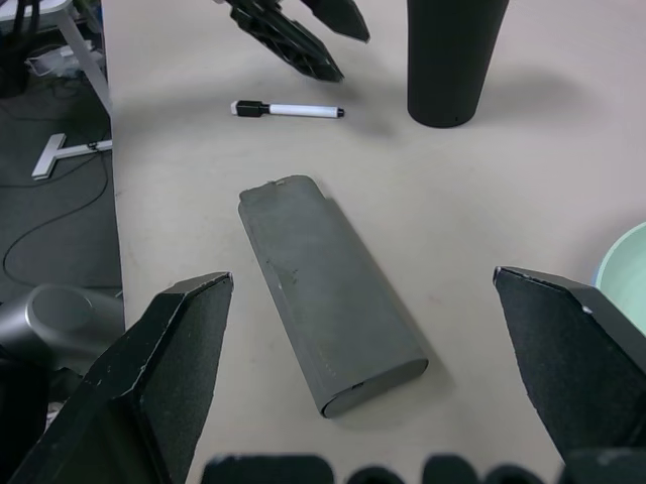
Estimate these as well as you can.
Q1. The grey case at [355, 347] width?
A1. The grey case at [355, 347] has a width of 5.7 cm.

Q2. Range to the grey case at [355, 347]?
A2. Relative to the camera, the grey case at [355, 347] sits at a depth of 19.3 cm.

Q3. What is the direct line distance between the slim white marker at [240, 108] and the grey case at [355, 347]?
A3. The distance from the slim white marker at [240, 108] to the grey case at [355, 347] is 26.9 cm.

